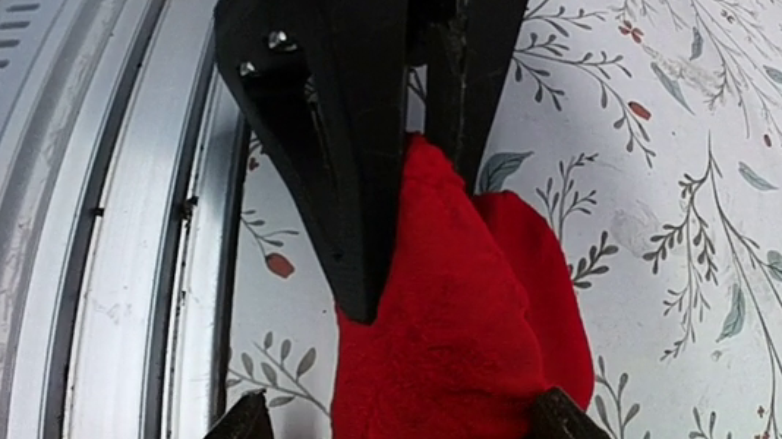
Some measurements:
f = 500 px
Compared with the fingertips, the red knit at pixel (440, 382) sits off to the side by 7 mm right.
Per the wrist feed, pointing the jaws at the red knit at pixel (440, 382) needs a move up.
